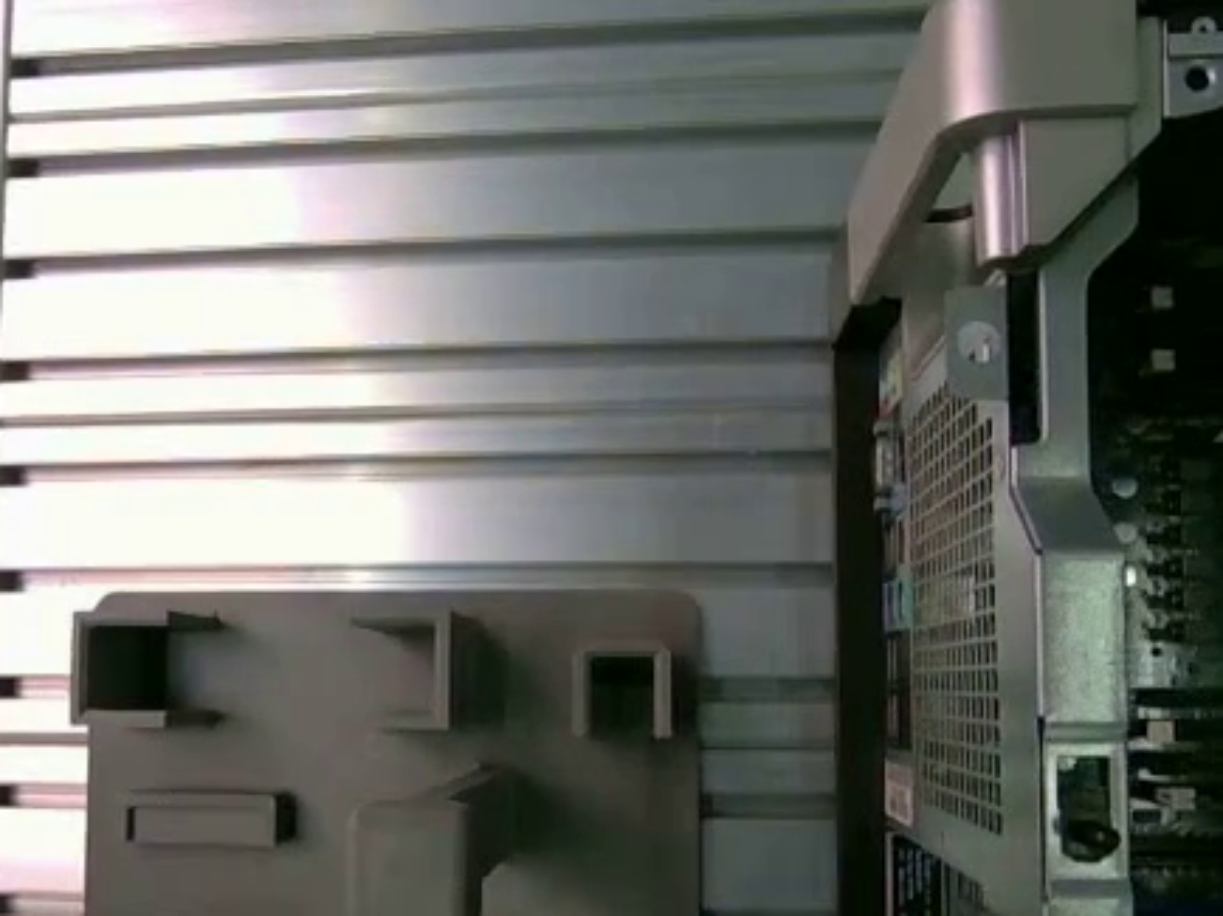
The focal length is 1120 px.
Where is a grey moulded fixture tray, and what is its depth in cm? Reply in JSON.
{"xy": [395, 818], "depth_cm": 24.6}
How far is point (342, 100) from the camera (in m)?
0.407
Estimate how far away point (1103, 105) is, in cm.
21.9
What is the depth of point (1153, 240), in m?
0.335
